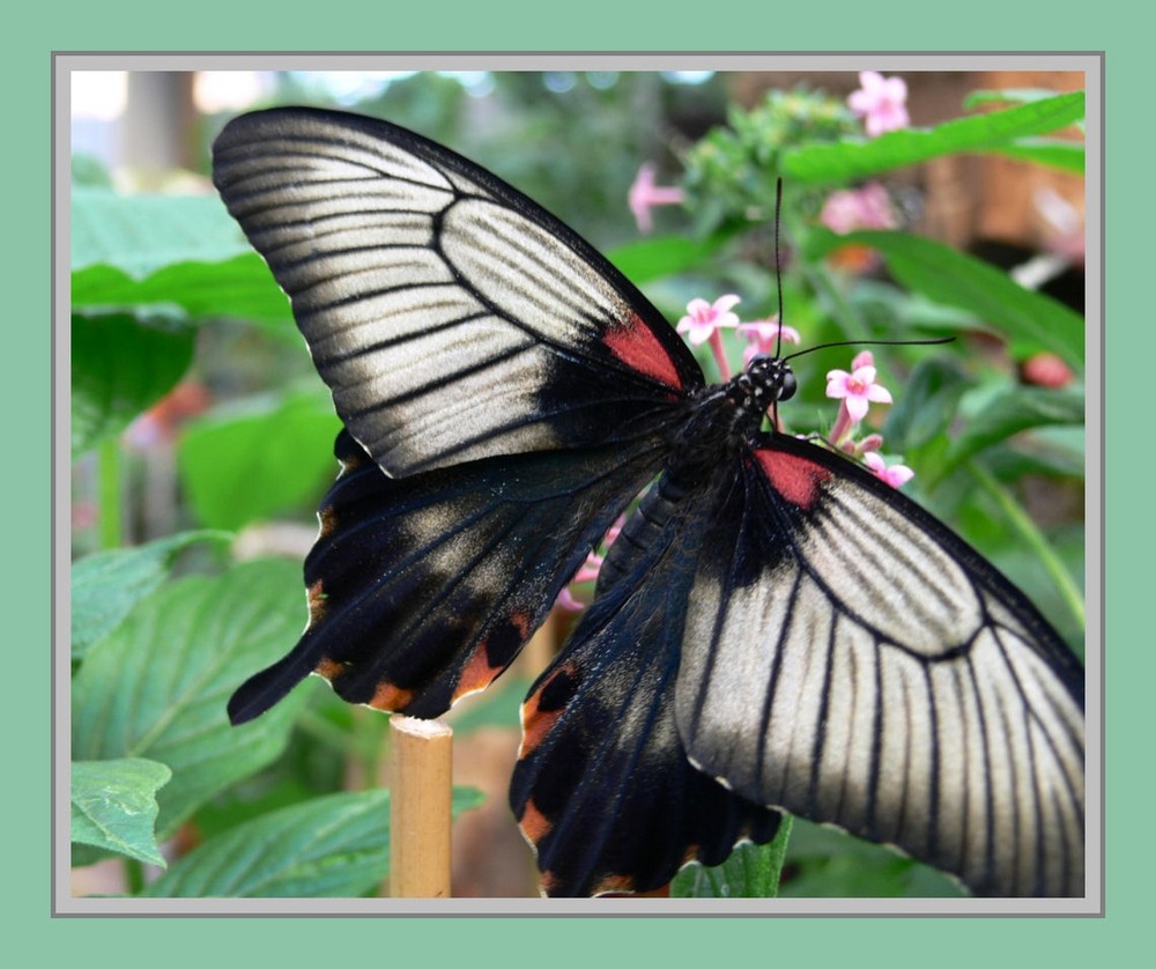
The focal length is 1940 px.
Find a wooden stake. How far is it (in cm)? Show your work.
Position in the image: (420, 806)
Opposite edges: (420, 720), (420, 896)
Apparent size = 896 − 720 = 176 px
Real size ≈ 2.2 cm
Depth = focal length × real size ÷ apparent size = 1940 × 2.2 ÷ 176 = 24.2 cm
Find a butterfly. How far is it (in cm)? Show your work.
Position in the image: (691, 586)
Opposite edges: (213, 177), (1080, 892)
Apparent size = √((1080 − 213)² + (892 − 177)²) = 1124 px
Real size ≈ 14.1 cm
Depth = focal length × real size ÷ apparent size = 1940 × 14.1 ÷ 1124 = 24.3 cm
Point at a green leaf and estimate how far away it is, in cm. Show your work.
Position in the image: (297, 852)
Opposite edges: (145, 892), (480, 801)
Apparent size = √((480 − 145)² + (892 − 801)²) = 347 px
Real size ≈ 5.1 cm
Depth = focal length × real size ÷ apparent size = 1940 × 5.1 ÷ 347 = 28.5 cm
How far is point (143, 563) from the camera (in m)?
0.274
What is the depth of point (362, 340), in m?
0.244
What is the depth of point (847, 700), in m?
0.226
